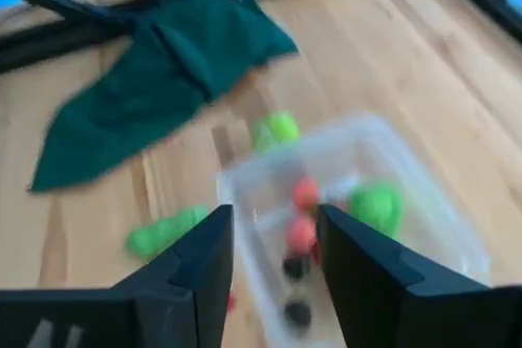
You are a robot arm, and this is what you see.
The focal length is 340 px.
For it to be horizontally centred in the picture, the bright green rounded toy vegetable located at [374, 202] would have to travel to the left.
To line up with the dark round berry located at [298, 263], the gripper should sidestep right.
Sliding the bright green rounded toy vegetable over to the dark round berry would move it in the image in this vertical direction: down.
